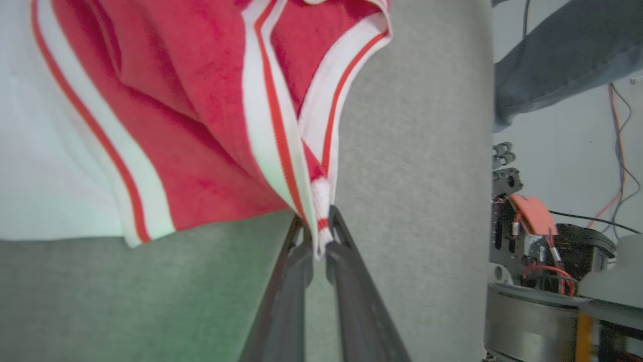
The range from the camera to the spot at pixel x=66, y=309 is 9.1 cm.
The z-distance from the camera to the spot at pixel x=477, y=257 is 19.7 cm.
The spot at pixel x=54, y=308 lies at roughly 8.9 cm from the camera.
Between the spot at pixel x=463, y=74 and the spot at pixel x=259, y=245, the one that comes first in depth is the spot at pixel x=259, y=245.
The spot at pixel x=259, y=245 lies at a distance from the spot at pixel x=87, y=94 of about 9.0 cm.
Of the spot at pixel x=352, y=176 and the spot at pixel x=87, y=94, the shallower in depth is the spot at pixel x=87, y=94.
